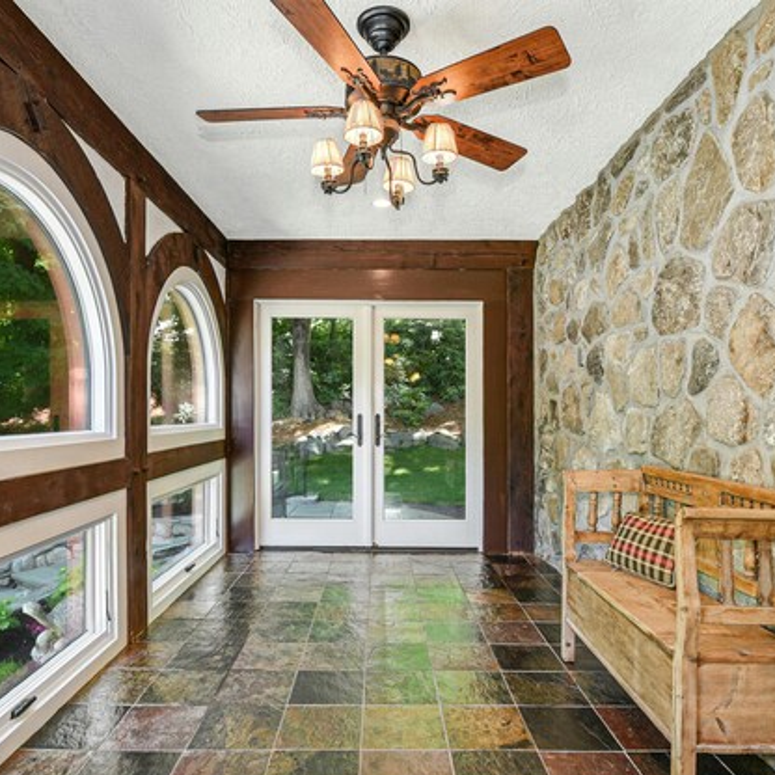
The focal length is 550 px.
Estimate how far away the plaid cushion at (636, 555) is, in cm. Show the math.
Endpoints: (651, 516), (651, 582)
Actual span ≈ 29.0 cm
Apparent span = 582 - 516 = 66 px
Depth = focal length * actual span / apparent span = 550 * 29.0 / 66 = 241.7 cm
